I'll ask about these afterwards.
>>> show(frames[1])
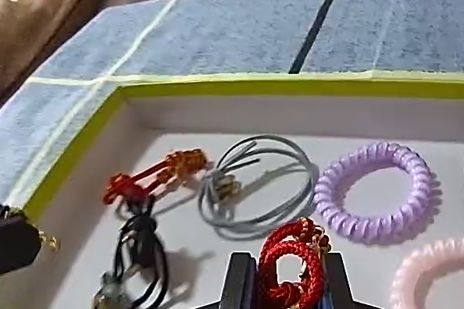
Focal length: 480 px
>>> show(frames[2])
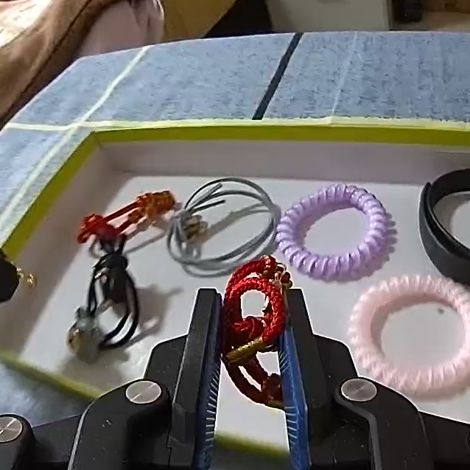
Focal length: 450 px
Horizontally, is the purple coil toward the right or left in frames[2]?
Right
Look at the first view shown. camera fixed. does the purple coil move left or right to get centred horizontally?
Left
